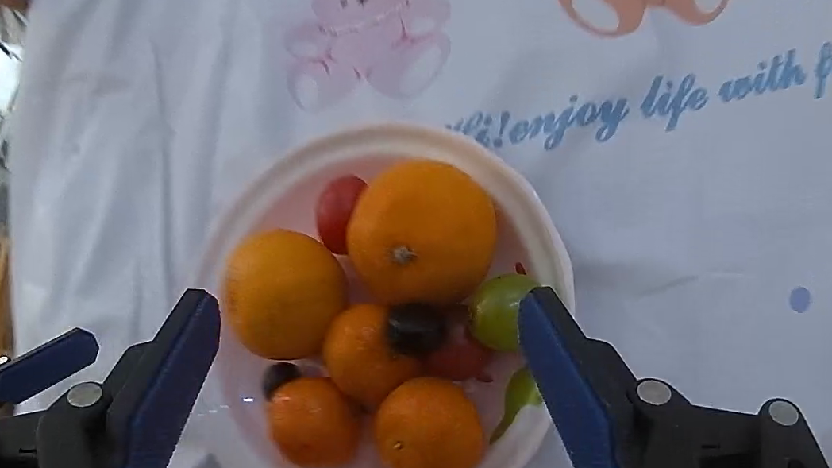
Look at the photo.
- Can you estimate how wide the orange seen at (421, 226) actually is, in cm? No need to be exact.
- 6 cm
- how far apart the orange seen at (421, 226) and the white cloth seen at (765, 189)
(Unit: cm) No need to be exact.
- 15 cm
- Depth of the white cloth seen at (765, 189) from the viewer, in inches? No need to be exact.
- 6 in
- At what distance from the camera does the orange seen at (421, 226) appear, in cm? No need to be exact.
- 18 cm
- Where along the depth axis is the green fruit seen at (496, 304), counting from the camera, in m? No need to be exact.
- 0.17 m
